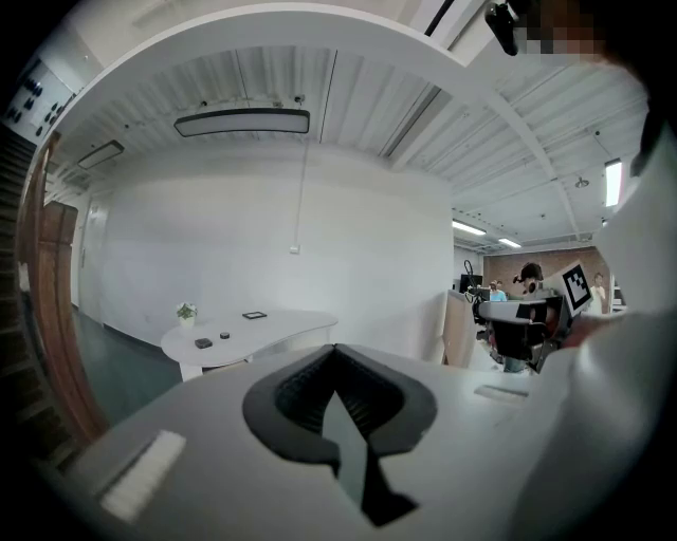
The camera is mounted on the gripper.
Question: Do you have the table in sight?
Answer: yep

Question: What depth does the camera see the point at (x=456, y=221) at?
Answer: 237 cm

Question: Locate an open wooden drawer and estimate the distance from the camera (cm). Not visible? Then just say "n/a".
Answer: n/a

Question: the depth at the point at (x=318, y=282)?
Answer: 153 cm

